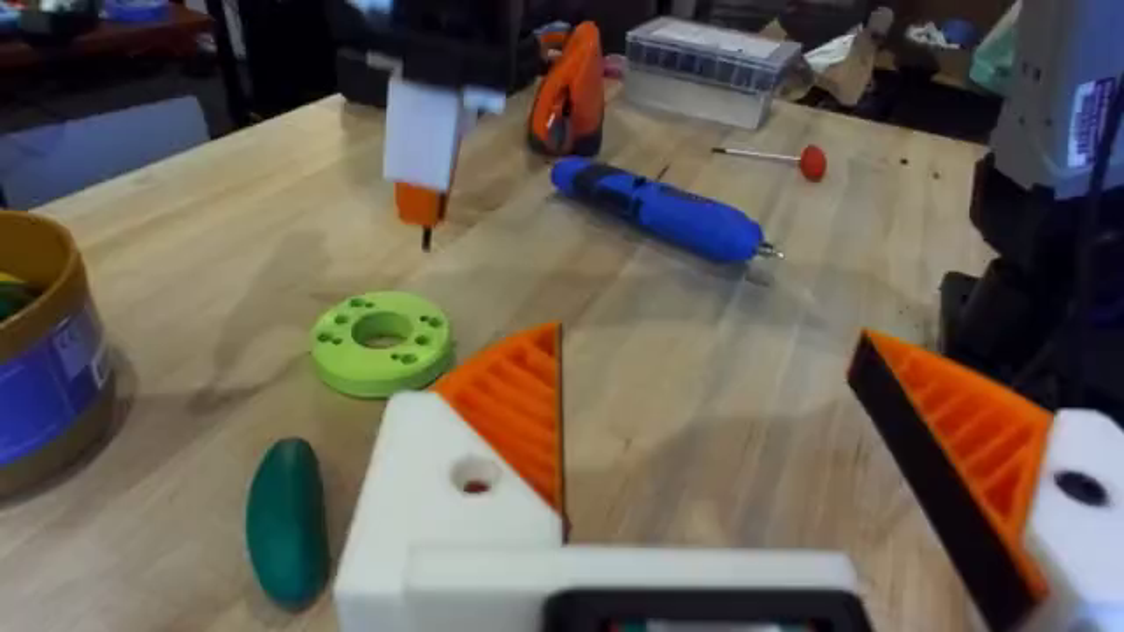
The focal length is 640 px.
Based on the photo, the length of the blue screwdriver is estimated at 22 centimeters.
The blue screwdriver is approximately 4 centimeters in width.
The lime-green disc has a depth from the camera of 43 centimeters.
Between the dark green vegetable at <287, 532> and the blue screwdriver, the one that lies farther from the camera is the blue screwdriver.
